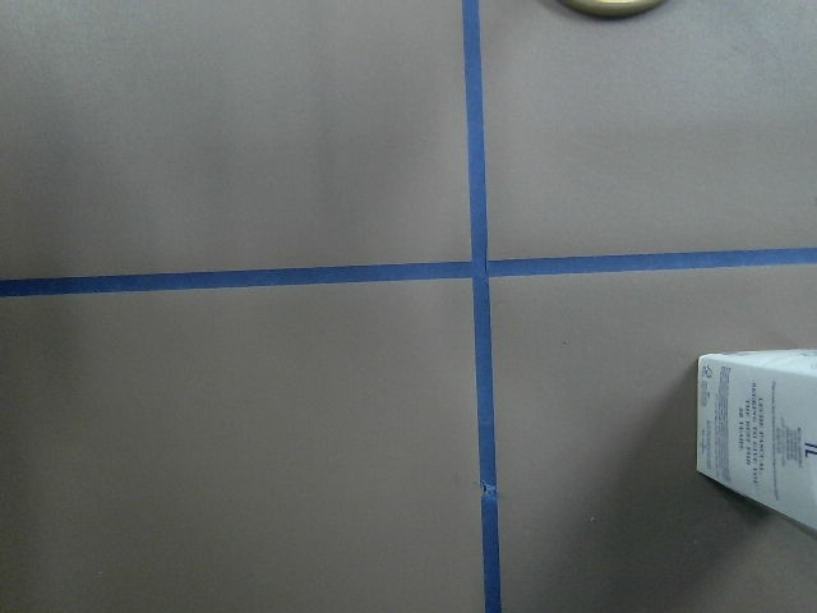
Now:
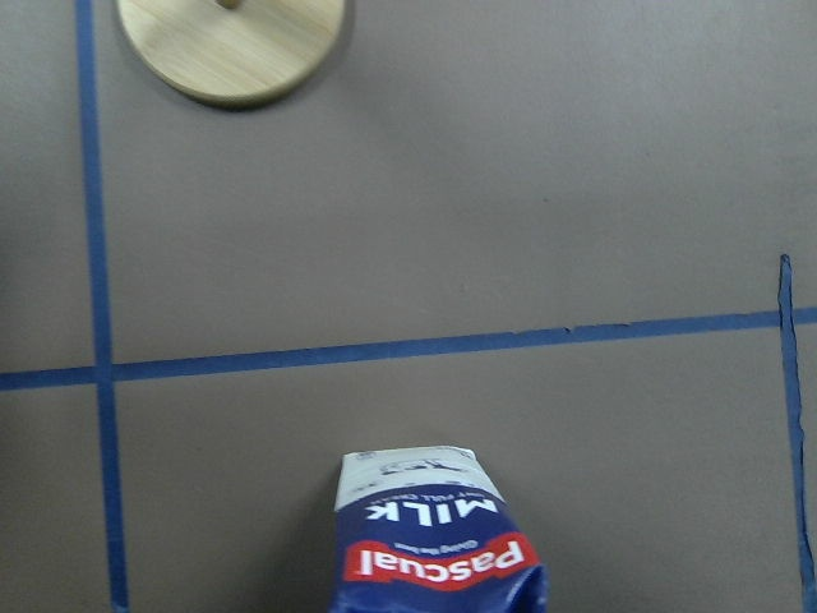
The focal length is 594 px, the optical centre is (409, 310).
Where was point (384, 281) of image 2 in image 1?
[743, 191]
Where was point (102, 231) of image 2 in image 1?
[481, 134]
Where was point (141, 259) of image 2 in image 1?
[516, 162]
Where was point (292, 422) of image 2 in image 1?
[652, 322]
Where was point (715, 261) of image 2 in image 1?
out of view
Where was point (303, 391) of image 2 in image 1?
[663, 293]
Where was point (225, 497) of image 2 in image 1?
[587, 389]
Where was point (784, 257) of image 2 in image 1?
out of view
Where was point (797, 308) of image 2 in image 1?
out of view
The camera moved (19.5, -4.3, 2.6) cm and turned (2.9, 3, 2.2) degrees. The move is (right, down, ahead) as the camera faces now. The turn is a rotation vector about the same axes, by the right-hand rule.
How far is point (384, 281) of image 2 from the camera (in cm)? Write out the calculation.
Match in image 1: (743, 191)
Lens distortion: small
Without the rotation = (743, 191) rotated by (-2.9, -3, -2.2) degrees = (696, 213)
Disparity in x = 696 − 384 = 312 px
Pixels from centre = 696 − 409 = 287 px
Depth = (focal length × move right − pixels from centre × move ahead) ÷ disparity = (594 × 19.5 − 287 × 2.6) ÷ 312 = (11583 − 746.2) ÷ 312 = 10836.8 ÷ 312 = 34.7 cm
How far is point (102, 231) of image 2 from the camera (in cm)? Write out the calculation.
Match in image 1: (481, 134)
Lens distortion: small
Without the rotation = (481, 134) rotated by (-2.9, -3, -2.2) degrees = (443, 165)
Disparity in x = 443 − 102 = 341 px
Pixels from centre = 443 − 409 = 34 px
Depth = (focal length × move right − pixels from centre × move ahead) ÷ disparity = (594 × 19.5 − 34 × 2.6) ÷ 341 = (11583 − 88.4) ÷ 341 = 11494.6 ÷ 341 = 33.7 cm
